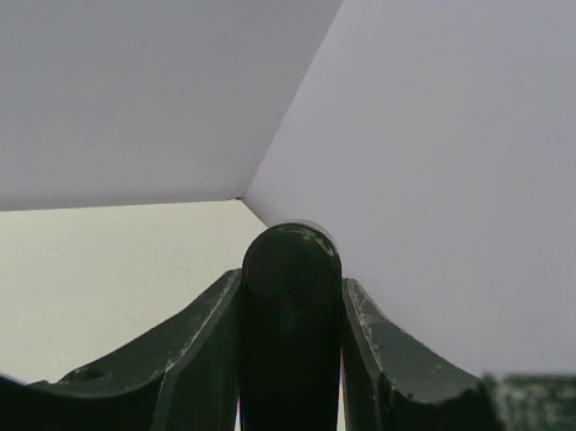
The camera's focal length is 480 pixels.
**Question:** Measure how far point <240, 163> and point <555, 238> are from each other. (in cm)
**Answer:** approx 61.2 centimetres

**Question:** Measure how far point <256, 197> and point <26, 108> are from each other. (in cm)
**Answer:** approx 52.9 centimetres

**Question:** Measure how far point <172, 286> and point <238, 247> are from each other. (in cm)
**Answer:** approx 20.1 centimetres

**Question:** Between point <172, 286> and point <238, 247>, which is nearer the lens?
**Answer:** Looks like point <172, 286>.

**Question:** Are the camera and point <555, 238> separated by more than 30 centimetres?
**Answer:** yes

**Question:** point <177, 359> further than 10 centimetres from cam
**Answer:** no

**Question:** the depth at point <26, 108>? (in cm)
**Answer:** It's 64.7 centimetres away.

